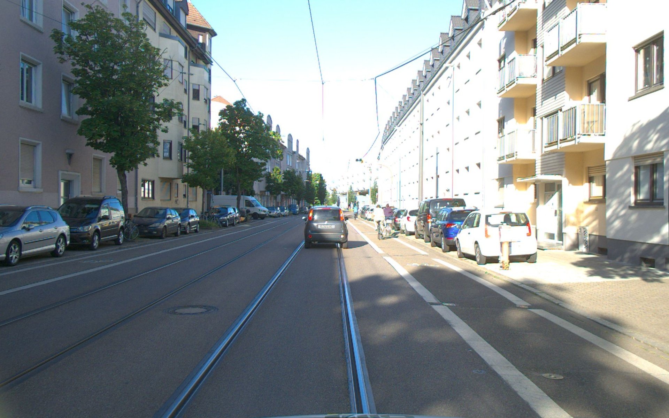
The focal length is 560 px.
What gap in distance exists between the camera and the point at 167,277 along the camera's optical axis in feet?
38.9

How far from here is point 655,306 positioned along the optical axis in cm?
884

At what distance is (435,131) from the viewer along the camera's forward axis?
4284 cm

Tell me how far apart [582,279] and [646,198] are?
4158 mm

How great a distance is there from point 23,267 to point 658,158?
1637cm

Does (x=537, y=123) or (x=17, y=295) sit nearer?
(x=17, y=295)

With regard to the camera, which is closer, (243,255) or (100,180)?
(243,255)

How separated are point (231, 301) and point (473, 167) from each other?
24213mm

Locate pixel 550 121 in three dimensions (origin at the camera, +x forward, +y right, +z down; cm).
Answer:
(1876, 700, -269)

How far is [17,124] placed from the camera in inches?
847

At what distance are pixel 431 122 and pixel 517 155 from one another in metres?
23.1

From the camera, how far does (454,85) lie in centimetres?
3612

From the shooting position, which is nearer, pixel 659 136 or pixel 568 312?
pixel 568 312

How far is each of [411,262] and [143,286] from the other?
25.0 feet

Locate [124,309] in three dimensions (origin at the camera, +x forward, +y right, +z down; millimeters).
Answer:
(8443, -3226, 1479)

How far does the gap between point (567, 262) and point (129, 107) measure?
1718 cm

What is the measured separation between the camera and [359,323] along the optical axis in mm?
7329

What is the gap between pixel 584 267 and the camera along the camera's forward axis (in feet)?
44.6

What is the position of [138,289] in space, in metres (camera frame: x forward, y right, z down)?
(10.21, -3.66, 1.46)

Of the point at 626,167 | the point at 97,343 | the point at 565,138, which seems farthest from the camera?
the point at 565,138

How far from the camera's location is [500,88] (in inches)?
950

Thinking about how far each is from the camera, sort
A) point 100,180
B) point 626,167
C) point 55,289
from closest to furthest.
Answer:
point 55,289, point 626,167, point 100,180

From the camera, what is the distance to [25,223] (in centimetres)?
1518
